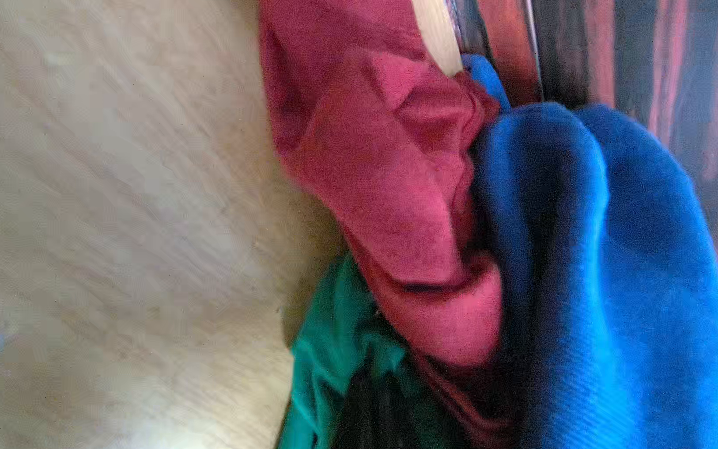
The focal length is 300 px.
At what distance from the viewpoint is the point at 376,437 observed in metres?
0.074

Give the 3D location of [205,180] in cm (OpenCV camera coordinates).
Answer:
(-4.8, -1.3, 9.3)

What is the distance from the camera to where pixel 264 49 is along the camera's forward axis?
0.095m

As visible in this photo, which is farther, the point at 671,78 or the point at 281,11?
the point at 671,78

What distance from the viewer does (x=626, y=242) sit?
4.19 inches

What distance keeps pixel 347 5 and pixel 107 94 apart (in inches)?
2.83

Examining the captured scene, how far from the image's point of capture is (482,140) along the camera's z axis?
131 millimetres

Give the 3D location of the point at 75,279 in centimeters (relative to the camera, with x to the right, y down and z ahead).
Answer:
(-6.9, 1.2, 7.4)

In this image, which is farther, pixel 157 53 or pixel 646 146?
pixel 646 146

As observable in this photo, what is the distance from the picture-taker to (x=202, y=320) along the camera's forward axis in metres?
0.097

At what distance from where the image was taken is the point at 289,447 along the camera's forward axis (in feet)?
0.382

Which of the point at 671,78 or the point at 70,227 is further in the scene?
the point at 671,78

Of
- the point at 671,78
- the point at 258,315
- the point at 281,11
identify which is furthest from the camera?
the point at 671,78

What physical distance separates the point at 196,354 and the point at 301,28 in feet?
0.335

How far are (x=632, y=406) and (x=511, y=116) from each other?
0.107 m

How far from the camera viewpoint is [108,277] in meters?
0.079

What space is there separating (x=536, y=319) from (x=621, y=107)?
0.173m

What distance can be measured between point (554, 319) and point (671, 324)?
0.128 ft

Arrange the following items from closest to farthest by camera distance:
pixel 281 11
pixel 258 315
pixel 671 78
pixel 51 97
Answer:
pixel 51 97, pixel 281 11, pixel 258 315, pixel 671 78

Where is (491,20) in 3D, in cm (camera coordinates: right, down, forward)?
(8.2, -11.7, 17.8)

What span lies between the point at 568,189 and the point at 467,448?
8.6 centimetres

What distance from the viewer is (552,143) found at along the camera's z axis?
11.7 cm

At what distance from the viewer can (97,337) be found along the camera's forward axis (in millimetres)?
78
